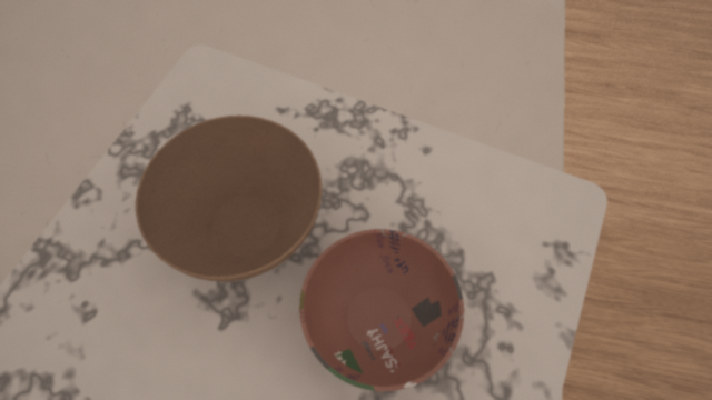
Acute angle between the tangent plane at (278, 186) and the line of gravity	42°
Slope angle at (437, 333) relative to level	49°
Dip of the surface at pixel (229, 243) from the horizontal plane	0°
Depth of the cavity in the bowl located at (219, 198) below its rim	0.048 metres
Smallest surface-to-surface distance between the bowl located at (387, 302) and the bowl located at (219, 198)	0.012 metres
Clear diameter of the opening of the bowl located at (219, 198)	0.101 metres
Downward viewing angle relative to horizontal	63°
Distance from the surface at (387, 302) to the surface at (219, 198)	0.129 metres
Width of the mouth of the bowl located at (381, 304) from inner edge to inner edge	0.084 metres
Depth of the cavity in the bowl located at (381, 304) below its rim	0.031 metres
